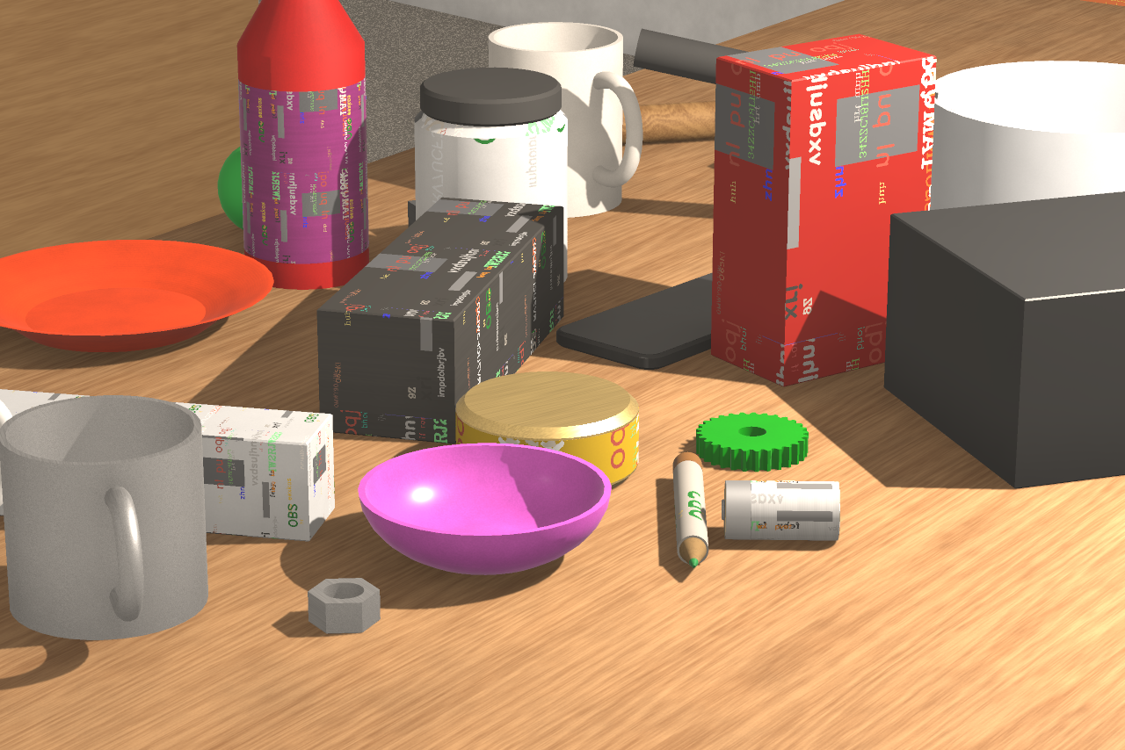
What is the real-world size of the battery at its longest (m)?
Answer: 0.05
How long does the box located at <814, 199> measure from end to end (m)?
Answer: 0.17
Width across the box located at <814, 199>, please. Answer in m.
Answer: 0.10
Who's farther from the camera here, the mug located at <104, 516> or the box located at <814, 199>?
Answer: box
